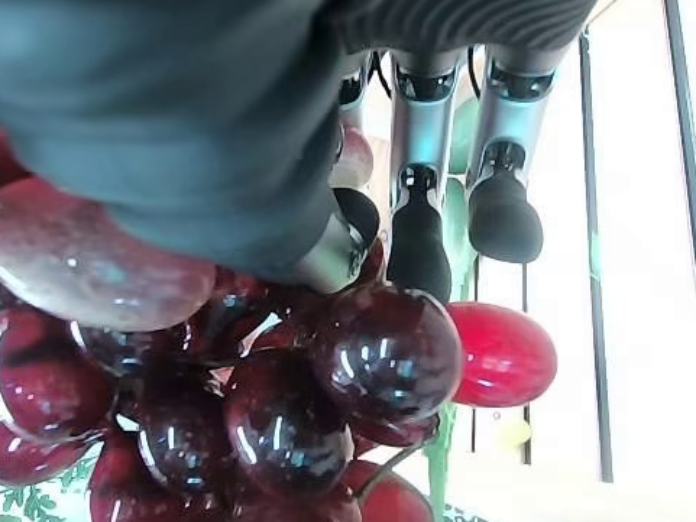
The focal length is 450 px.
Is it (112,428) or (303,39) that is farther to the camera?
(112,428)

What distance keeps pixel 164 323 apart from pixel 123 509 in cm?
4.5

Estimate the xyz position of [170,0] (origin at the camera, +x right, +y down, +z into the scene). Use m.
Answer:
(-0.016, -0.024, 0.044)

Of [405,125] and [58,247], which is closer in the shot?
[58,247]

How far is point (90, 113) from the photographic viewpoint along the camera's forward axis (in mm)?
49

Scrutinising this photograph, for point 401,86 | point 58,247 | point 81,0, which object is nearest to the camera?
point 81,0

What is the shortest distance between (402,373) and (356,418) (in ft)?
0.050

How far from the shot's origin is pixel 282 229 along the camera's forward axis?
2.81 inches

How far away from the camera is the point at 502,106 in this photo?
13.2 cm

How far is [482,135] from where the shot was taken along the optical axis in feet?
0.456

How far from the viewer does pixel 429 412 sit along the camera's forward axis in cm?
8.4

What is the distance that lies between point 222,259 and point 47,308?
0.100ft

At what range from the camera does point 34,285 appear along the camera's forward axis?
0.235 feet

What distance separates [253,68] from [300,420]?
2.25 inches

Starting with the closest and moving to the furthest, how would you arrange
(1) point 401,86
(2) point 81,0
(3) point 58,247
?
(2) point 81,0, (3) point 58,247, (1) point 401,86

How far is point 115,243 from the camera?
70 mm

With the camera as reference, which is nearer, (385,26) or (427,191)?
(385,26)

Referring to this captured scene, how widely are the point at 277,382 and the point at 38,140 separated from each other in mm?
52

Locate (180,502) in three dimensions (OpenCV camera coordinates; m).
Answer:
(-0.035, 0.050, 0.092)

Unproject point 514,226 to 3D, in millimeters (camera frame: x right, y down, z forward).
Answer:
(44, -9, 123)

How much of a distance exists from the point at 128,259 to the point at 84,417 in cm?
4.2

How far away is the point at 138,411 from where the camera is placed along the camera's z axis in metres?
0.093

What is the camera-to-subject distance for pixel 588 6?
0.084m
